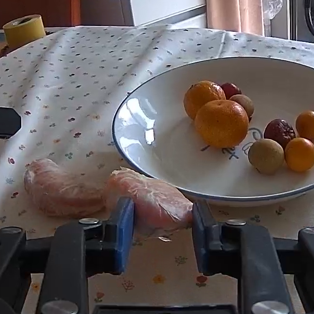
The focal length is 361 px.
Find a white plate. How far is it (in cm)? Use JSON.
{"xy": [150, 139], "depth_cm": 31.3}
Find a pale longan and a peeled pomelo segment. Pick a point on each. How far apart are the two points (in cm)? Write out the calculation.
Pale longan: at (266, 157), depth ≈ 25.8 cm
Peeled pomelo segment: at (155, 197), depth ≈ 13.4 cm
Gap across the image ≈ 7.9 cm
Depth gap = 25.8 - 13.4 = 12.4 cm
Total distance = √(gap across the image² + depth gap²) = √(7.9² + 12.4²) = 14.7 cm
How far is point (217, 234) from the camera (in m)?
0.10
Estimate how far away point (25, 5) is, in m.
1.27
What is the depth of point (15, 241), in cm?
8.2
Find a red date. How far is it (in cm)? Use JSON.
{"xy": [280, 130], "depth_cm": 27.7}
